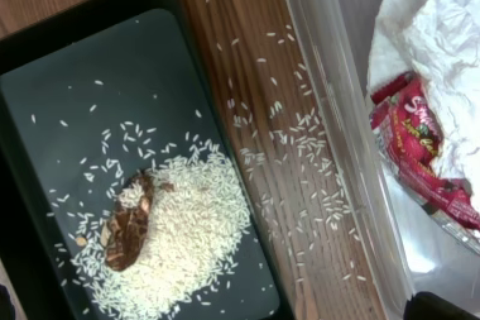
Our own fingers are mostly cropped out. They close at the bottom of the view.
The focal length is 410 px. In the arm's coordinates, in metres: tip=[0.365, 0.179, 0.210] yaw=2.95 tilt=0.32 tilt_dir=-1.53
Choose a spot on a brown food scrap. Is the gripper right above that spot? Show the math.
Brown food scrap: pixel (129, 219)
Spot straight below the gripper: (232, 169)
Offset right in the image ≈ -0.074 m
Offset up in the image ≈ -0.036 m
Image right, in the arm's axes = (cos(yaw), sin(yaw)) = (cos(2.95), sin(2.95)) = (-0.982, 0.190)
Image up, in the arm's axes = (-sin(yaw), cos(yaw)) = (-0.190, -0.982)
Move = offset right * image right + offset up * image up = -0.074 * (-0.982, 0.190) + (-0.036) * (-0.190, -0.982) = (0.080, 0.021) m
Goal = tip + move = (0.365, 0.179) + (0.080, 0.021) = (0.445, 0.200) m
Length of the move = sqrt(0.080^2 + 0.021^2) = 0.083 m
Lined up (within 0.02 m)? 0.083 >= 0.02, so no
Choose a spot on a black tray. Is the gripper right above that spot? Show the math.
Black tray: pixel (118, 41)
Spot straight below the gripper: (232, 169)
Offset right in the image ≈ -0.084 m
Offset up in the image ≈ 0.092 m
Image right, in the arm's axes = (cos(yaw), sin(yaw)) = (cos(2.95), sin(2.95)) = (-0.982, 0.190)
Image up, in the arm's axes = (-sin(yaw), cos(yaw)) = (-0.190, -0.982)
Move = offset right * image right + offset up * image up = -0.084 * (-0.982, 0.190) + 0.092 * (-0.190, -0.982) = (0.065, -0.106) m
Goal = tip + move = (0.365, 0.179) + (0.065, -0.106) = (0.430, 0.073) m
Length of the move = sqrt(0.065^2 + (-0.106)^2) = 0.124 m
Lined up (within 0.02 m)? 0.124 >= 0.02, so no
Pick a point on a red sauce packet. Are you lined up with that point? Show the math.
Red sauce packet: pixel (404, 125)
Spot straight below the gripper: (232, 169)
Offset right in the image ≈ 0.110 m
Offset up in the image ≈ 0.035 m
Image right, in the arm's axes = (cos(yaw), sin(yaw)) = (cos(2.95), sin(2.95)) = (-0.982, 0.190)
Image up, in the arm's axes = (-sin(yaw), cos(yaw)) = (-0.190, -0.982)
Move = offset right * image right + offset up * image up = 0.110 * (-0.982, 0.190) + 0.035 * (-0.190, -0.982) = (-0.115, -0.013) m
Goal = tip + move = (0.365, 0.179) + (-0.115, -0.013) = (0.250, 0.166) m
Length of the move = sqrt((-0.115)^2 + (-0.013)^2) = 0.116 m
Lined up (within 0.02 m)? 0.116 >= 0.02, so no
